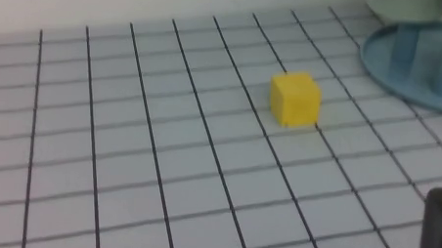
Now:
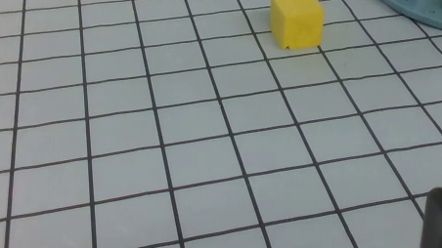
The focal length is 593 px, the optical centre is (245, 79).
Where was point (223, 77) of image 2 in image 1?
[225, 152]
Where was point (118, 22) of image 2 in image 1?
[126, 97]
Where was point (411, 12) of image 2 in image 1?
[402, 92]
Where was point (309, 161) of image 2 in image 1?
[306, 237]
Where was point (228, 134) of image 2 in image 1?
[229, 208]
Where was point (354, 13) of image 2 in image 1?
[349, 91]
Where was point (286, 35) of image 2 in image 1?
[284, 114]
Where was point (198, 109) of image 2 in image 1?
[201, 184]
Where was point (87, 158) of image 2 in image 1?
[95, 231]
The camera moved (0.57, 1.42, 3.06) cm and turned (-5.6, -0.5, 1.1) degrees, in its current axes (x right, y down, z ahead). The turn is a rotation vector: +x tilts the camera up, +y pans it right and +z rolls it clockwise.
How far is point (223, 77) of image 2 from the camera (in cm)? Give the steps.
Match in image 1: (225, 152)
Lens distortion: small
Corrected for the turn = (225, 152) rotated by (5.6, 0.5, -1.1) degrees = (231, 94)
Parallax in y = 94 - 77 = 17 px
Pixels from centre = 94 - 79 = 15 px
Depth = (focal length × move down - pixels from centre × move ahead) / parallax = (593 × 1.42 - 15 × 3.06) / 17 = (842.06 - 45.9) / 17 = 796.16 / 17 = 46.8 cm
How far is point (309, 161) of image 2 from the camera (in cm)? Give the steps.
Match in image 1: (306, 237)
Lens distortion: small
Corrected for the turn = (306, 237) rotated by (5.6, 0.5, -1.1) degrees = (312, 175)
Parallax in y = 175 - 161 = 14 px
Pixels from centre = 175 - 79 = 96 px
Depth = (focal length × move down - pixels from centre × move ahead) / parallax = (593 × 1.42 - 96 × 3.06) / 14 = (842.06 - 293.76) / 14 = 548.3 / 14 = 39.2 cm
